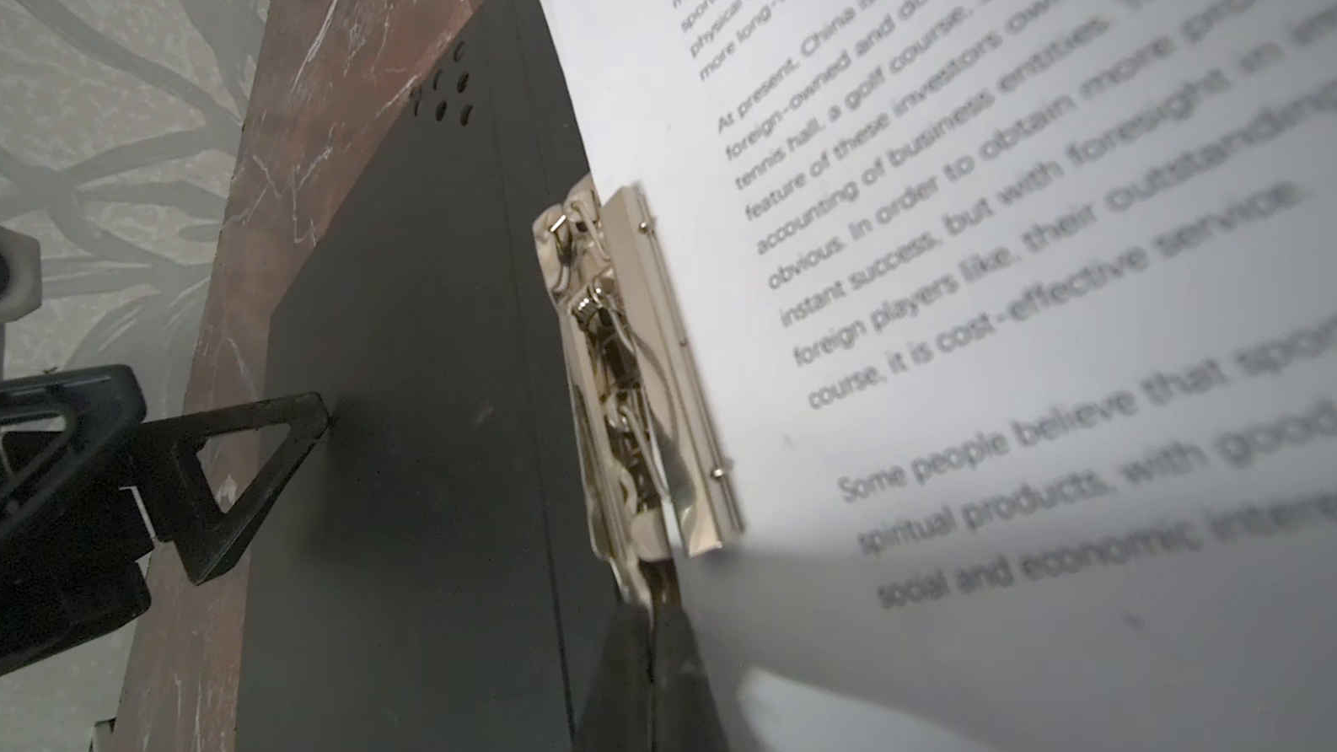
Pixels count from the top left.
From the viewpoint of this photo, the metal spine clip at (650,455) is 10.1 centimeters away.
